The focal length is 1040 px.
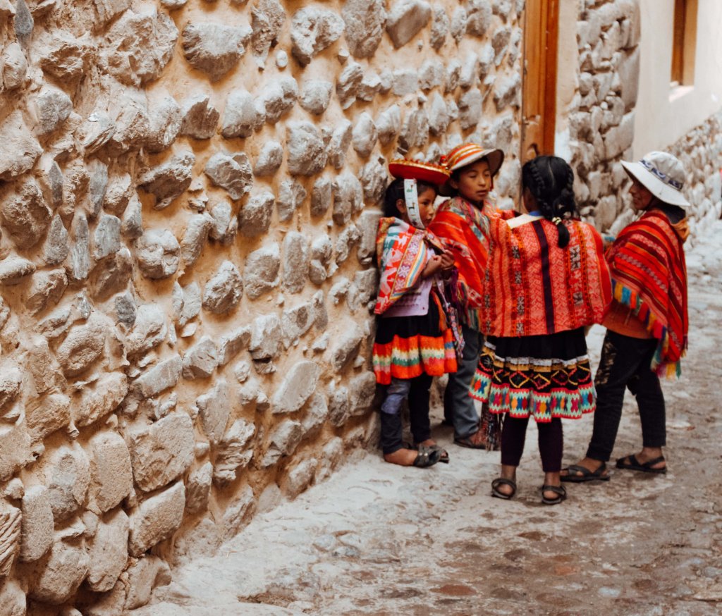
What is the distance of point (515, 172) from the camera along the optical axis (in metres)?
5.49

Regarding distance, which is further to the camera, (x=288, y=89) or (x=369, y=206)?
(x=369, y=206)

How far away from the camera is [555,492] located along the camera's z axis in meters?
3.91

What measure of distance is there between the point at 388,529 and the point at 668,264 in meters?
1.50

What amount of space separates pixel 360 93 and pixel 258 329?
1.05 metres

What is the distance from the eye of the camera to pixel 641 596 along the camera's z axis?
10.1ft

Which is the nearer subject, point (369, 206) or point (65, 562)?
point (65, 562)

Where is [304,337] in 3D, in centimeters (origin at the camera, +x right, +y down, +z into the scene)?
(-20, 11, 366)

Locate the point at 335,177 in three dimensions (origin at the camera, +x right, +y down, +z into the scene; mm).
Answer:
(-93, -474, 3750)

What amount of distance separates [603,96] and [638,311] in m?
3.49

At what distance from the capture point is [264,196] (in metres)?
3.27

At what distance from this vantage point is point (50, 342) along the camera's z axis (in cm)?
238

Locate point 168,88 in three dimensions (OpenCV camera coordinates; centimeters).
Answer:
(-52, -59, 280)

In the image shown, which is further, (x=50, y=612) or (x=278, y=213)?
(x=278, y=213)

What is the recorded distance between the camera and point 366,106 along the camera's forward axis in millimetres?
3924

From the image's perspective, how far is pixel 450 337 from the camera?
4.20 metres

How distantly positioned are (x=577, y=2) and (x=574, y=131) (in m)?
0.80

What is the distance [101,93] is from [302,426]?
1.55 m

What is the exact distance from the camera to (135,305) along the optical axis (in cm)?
273

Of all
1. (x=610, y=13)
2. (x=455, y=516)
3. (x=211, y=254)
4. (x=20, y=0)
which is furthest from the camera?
(x=610, y=13)

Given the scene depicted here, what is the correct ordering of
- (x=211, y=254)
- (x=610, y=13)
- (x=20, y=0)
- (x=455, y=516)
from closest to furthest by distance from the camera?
(x=20, y=0) < (x=211, y=254) < (x=455, y=516) < (x=610, y=13)

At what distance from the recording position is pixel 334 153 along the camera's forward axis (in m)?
3.69

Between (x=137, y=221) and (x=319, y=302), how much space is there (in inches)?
44.8
